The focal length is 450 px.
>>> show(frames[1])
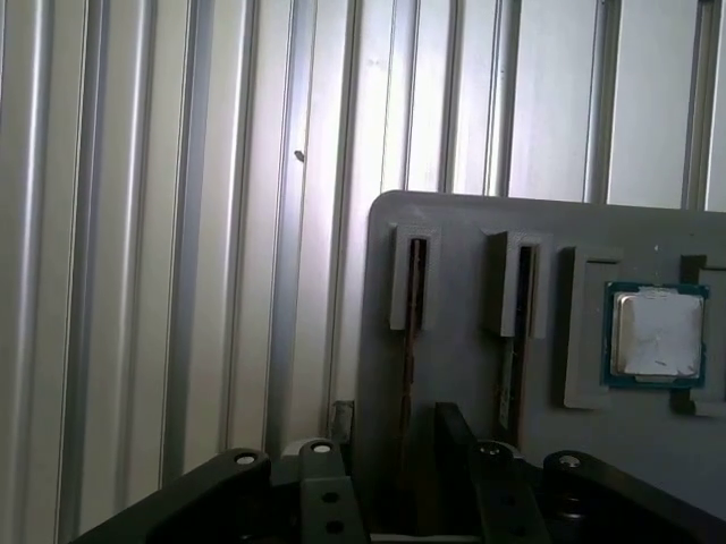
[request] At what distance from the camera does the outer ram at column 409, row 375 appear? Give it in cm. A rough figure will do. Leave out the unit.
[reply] 16
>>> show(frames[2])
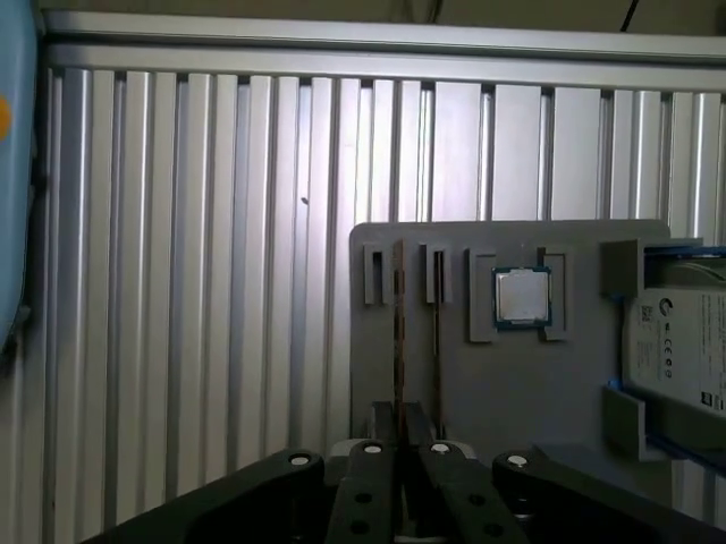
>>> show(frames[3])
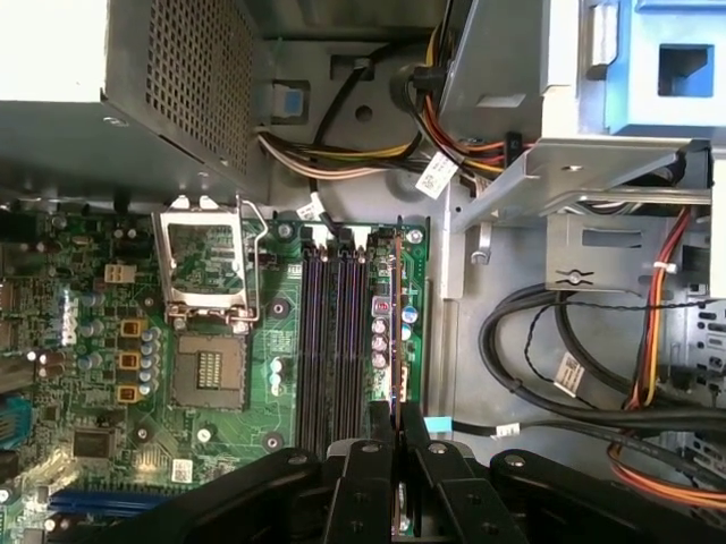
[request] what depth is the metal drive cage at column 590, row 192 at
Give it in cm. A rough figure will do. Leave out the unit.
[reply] 15
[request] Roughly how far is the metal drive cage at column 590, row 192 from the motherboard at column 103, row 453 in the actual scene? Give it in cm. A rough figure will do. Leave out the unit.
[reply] 28
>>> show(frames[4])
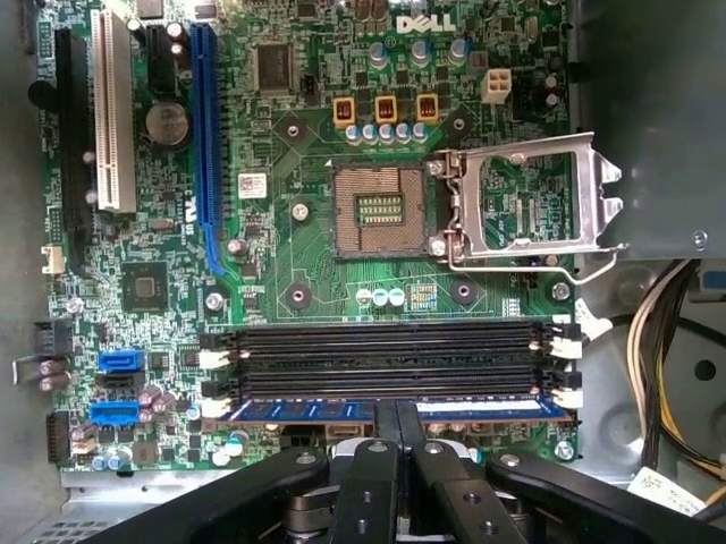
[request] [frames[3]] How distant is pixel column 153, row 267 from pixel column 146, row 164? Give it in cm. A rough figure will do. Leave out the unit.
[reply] 10
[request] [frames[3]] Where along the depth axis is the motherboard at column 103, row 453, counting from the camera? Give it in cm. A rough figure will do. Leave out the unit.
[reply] 25
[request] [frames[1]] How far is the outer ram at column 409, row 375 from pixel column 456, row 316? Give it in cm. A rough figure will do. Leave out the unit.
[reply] 3
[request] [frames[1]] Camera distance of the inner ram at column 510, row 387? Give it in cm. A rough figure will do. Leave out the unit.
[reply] 16
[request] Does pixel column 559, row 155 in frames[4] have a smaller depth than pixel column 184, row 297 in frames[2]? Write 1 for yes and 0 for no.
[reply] 1
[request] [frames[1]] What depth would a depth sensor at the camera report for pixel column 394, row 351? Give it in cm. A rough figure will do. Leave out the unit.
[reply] 17
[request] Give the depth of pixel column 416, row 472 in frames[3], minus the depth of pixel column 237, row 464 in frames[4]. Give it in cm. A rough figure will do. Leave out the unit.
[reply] -9
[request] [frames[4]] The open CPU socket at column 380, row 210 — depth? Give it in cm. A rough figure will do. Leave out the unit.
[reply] 20
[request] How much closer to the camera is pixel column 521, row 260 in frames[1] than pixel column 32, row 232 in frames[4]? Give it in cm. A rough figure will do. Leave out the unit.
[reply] 5
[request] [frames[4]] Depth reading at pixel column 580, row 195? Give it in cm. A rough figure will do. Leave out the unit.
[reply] 18
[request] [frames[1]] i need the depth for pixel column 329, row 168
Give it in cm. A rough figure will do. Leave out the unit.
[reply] 17
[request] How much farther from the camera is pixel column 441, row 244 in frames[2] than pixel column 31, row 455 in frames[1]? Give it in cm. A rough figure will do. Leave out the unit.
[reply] 9
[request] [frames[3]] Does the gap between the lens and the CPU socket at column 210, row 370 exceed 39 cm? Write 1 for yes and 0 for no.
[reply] 0
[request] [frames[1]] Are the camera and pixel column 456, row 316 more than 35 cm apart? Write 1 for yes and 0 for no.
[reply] 0
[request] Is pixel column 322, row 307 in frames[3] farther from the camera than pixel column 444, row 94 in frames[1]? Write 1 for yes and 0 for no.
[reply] 1
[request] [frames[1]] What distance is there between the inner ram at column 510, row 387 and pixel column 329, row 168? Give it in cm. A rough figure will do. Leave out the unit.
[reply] 11
